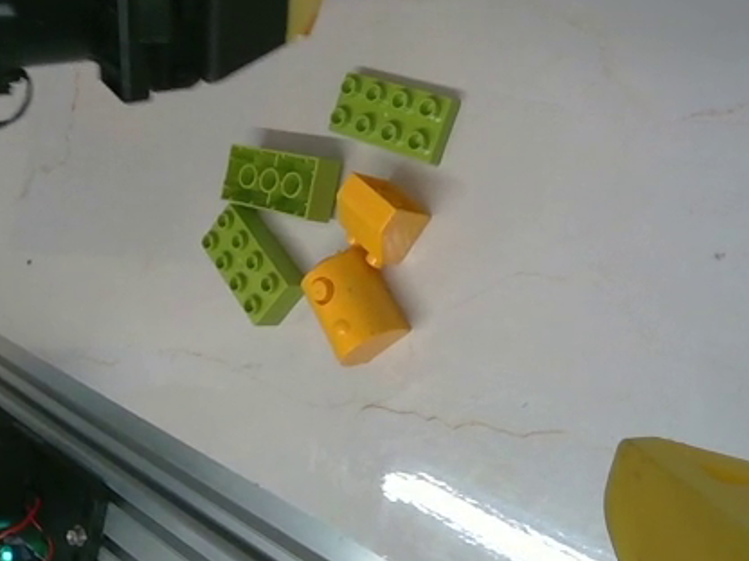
(1) if the hand moves 200 mm straight ahead, does it still fall short of the outer green brick at (269, 178)
(Y/N)
Solution: Y.
(2) Is the robot's tool lined up with the outer green brick at (269, 178), allowing 50 mm of error? (Y/N)
Solution: N.
